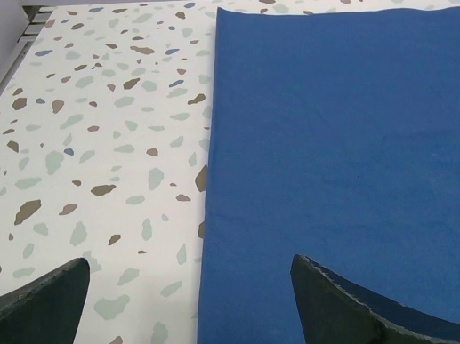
**Question:** The blue cloth located at 350,157 is on the left or the right of the end effector? Reply in plain English.
**Answer:** Right, judging by the image.

**Question:** Tell me how far into the scene the blue cloth located at 350,157 sits, measured from the camera. Measure in cm. Reply in plain English.
**Answer:** Its depth is about 26.7 centimetres.

